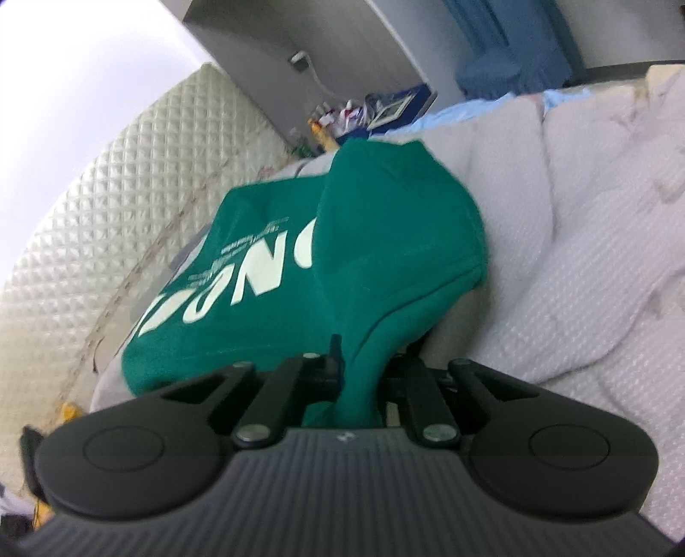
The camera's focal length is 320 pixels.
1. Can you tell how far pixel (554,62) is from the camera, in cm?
86.5 centimeters
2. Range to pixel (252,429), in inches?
2.2 inches
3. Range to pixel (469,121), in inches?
16.2 inches
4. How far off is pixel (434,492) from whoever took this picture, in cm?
4.0 centimeters
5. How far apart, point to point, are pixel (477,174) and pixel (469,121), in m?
0.162 meters
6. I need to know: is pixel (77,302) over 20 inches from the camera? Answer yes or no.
yes
